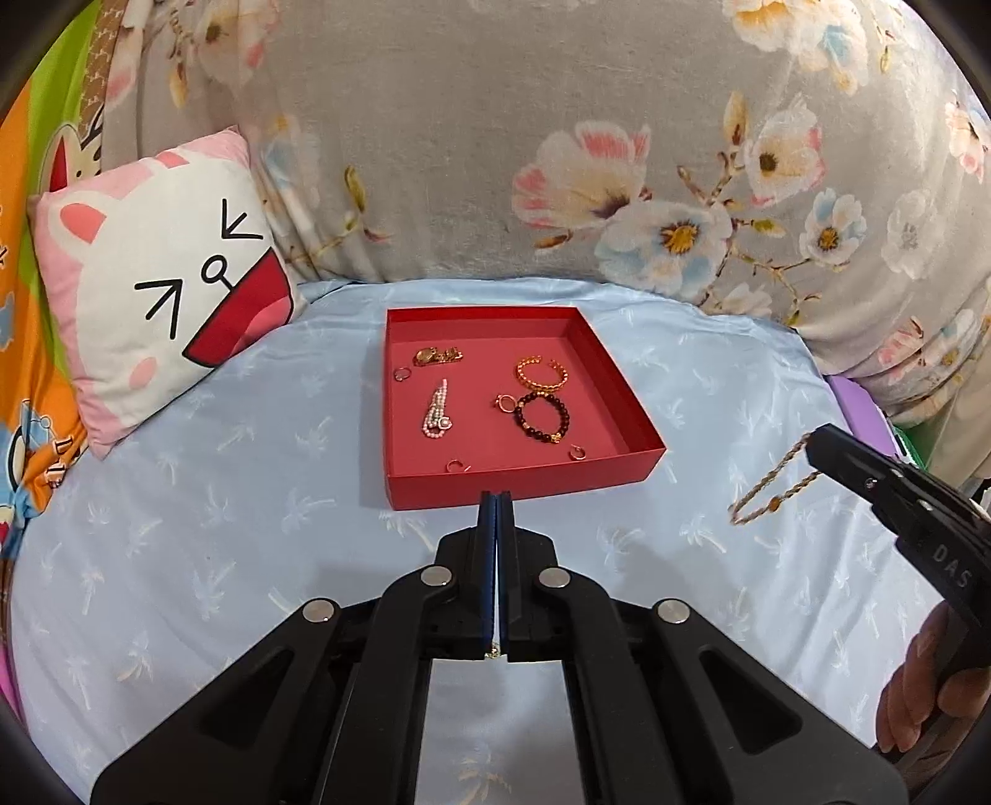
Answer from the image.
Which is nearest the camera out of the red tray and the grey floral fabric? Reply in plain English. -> Closer: the red tray
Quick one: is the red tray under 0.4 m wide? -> yep
